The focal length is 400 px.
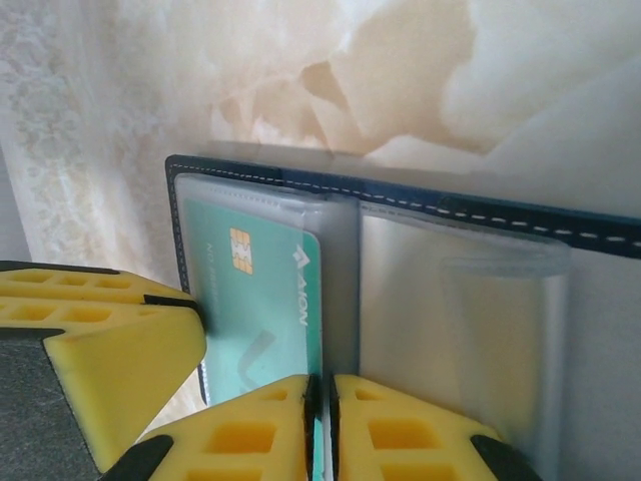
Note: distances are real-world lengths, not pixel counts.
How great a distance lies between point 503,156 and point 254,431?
64 millimetres

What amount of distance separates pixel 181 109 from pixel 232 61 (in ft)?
0.113

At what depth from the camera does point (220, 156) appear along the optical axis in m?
0.121

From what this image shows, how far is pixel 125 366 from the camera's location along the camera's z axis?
94mm

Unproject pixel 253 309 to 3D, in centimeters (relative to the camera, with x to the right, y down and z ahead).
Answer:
(-1.7, 1.7, 10.2)

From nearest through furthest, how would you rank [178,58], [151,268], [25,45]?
1. [178,58]
2. [151,268]
3. [25,45]

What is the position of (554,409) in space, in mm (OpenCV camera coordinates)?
(39, 27, 65)

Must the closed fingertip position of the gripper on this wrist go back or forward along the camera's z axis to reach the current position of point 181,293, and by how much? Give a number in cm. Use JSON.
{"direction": "forward", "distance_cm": 3.4}

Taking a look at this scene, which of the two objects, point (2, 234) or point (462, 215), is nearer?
point (462, 215)

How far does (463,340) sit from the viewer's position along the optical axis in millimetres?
73

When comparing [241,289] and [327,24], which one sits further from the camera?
[241,289]

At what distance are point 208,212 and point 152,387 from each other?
4.7cm

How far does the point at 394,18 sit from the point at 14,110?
38.2 centimetres

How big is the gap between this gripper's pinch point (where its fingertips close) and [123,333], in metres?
0.050

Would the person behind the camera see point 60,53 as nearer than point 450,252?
No

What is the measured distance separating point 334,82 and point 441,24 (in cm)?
2.5

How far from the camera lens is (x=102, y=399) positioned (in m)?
0.089

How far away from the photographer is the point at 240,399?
7.6 centimetres

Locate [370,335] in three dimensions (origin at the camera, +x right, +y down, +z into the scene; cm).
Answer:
(1.1, 2.1, 8.9)

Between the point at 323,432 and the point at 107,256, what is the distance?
195 millimetres

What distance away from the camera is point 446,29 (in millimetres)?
64

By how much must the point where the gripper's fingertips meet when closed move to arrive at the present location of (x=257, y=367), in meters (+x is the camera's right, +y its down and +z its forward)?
(-0.018, -0.002, 0.015)

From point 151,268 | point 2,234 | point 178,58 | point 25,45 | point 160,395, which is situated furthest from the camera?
point 2,234

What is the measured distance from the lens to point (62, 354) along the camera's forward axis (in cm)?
8.3

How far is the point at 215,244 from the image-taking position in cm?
10.7

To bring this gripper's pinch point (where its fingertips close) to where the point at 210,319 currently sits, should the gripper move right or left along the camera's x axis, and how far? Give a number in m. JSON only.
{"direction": "left", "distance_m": 0.034}

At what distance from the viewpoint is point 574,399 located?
6.4 cm
